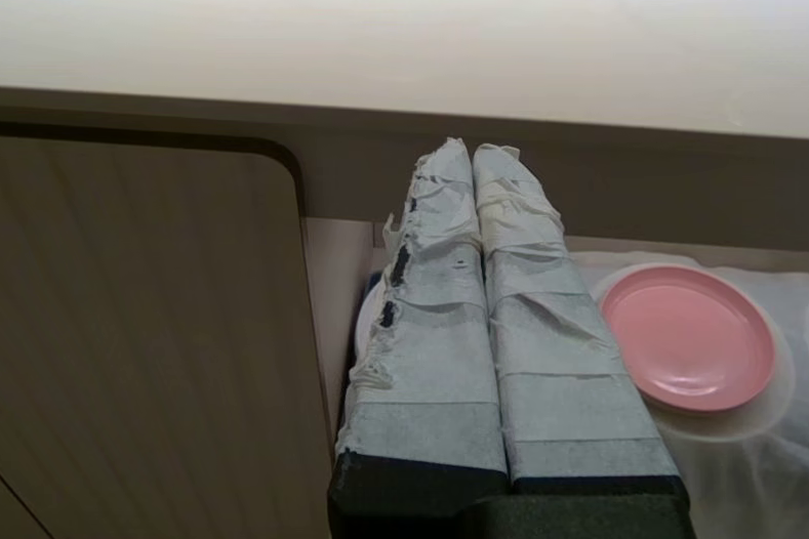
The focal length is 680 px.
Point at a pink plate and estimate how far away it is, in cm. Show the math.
Location: (689, 326)
Edges: (662, 265), (724, 410)
Span in the image = √((724 - 662)² + (410 - 265)²) = 158 px
Physical span ≈ 19.4 cm
Distance from the camera = focal length · physical span / span in the image = 680 · 19.4 / 158 = 83.5 cm
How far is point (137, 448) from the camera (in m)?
0.734
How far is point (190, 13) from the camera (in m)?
0.504
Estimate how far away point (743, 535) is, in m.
0.766
